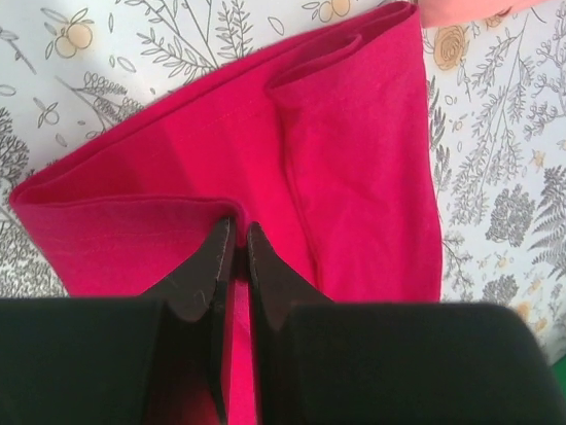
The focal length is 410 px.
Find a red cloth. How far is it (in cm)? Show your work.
Pixel: (302, 139)
Edges: (13, 190), (427, 150)
Apparent span = sqrt((427 - 13)^2 + (190 - 150)^2) = 416 px
Actual span: about 23.1 cm
Depth = focal length * actual span / apparent span = 410 * 23.1 / 416 = 22.8 cm
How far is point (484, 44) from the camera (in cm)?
26.0
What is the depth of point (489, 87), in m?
0.277
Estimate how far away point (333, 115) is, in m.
0.208
